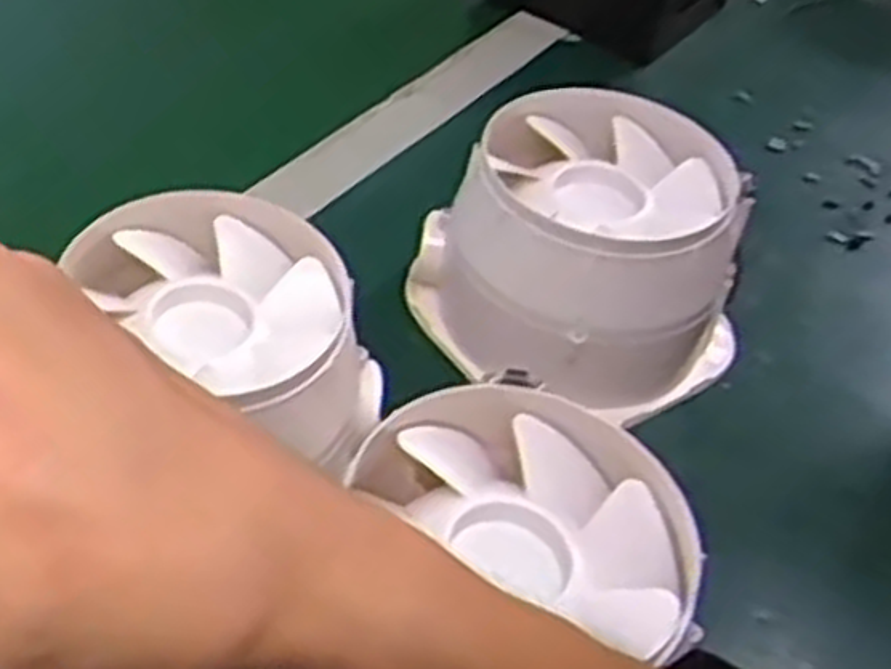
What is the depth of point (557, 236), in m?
0.513
